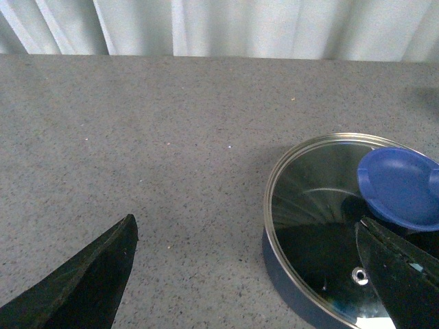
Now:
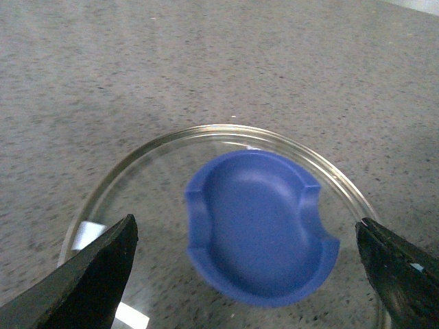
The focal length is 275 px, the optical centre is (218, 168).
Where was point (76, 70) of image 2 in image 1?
[41, 179]
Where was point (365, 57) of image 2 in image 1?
[223, 110]
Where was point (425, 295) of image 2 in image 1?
on the gripper
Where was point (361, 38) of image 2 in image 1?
[221, 94]
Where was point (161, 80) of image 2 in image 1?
[94, 170]
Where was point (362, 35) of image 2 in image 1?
[222, 92]
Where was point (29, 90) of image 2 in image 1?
[17, 202]
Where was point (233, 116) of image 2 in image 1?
[140, 180]
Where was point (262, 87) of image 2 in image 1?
[156, 155]
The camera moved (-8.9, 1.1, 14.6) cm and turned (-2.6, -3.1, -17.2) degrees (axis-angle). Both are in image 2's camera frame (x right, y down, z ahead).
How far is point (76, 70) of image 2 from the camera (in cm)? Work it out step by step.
Same point in image 1: (41, 179)
Lens distortion: small
Corrected for the turn = (41, 179) rotated by (2.6, 3.1, 17.2) degrees = (67, 117)
Disparity in y = 117 − 70 = 47 px
Pixels from centre = 117 − 168 = -51 px
Depth = (focal length × move down − pixels from centre × move ahead) ÷ disparity = (275 × 1.1 − (-51) × 14.6) ÷ 47 = (302.5 − (-744.6)) ÷ 47 = 1047.1 ÷ 47 = 22.3 cm
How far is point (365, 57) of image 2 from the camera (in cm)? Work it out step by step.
Same point in image 1: (223, 110)
Lens distortion: small
Corrected for the turn = (223, 110) rotated by (2.6, 3.1, 17.2) degrees = (257, 103)
Disparity in x = 257 − 365 = -108 px
Pixels from centre = 257 − 218 = 39 px
Depth = (focal length × move right − pixels from centre × move ahead) ÷ disparity = (275 × (-8.9) − 39 × 14.6) ÷ (-108) = (-2447.5 − 569.4) ÷ (-108) = -3016.9 ÷ (-108) = 27.9 cm
